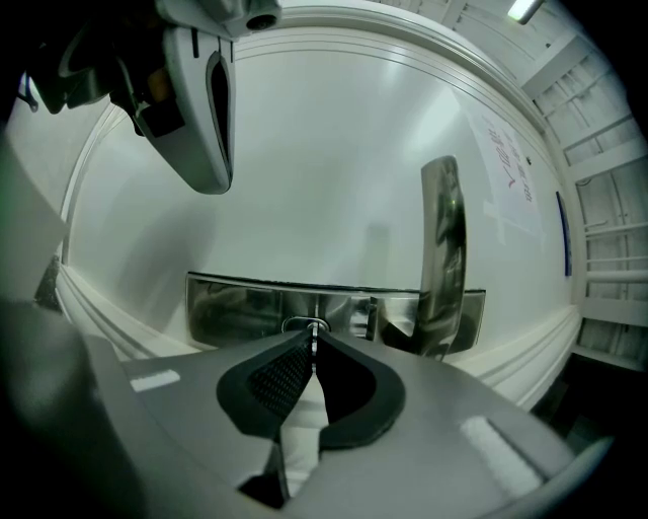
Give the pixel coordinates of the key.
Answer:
(314,334)

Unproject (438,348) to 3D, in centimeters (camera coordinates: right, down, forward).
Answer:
(6.2, 5.0, 6.3)

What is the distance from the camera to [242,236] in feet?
0.433

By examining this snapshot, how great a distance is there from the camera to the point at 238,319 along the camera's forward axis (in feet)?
0.382

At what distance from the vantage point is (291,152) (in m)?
0.138

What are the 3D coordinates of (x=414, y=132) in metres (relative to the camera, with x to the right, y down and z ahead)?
(0.115, -0.154, 0.143)

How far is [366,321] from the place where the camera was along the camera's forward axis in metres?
0.115

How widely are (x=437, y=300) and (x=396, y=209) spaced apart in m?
0.097

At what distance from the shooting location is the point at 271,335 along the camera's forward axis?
0.115 metres

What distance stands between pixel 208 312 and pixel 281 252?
0.297 feet

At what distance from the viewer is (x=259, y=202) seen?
134 millimetres

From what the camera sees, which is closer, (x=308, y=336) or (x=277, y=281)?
(x=308, y=336)

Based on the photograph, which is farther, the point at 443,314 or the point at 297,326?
the point at 297,326

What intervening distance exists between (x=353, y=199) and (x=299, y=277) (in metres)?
0.087

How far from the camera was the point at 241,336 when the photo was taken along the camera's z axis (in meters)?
0.115

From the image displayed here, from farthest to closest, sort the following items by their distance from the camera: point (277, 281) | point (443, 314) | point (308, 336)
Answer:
point (277, 281) → point (308, 336) → point (443, 314)

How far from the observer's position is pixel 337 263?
0.132 metres

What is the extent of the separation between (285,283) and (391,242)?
0.337 feet
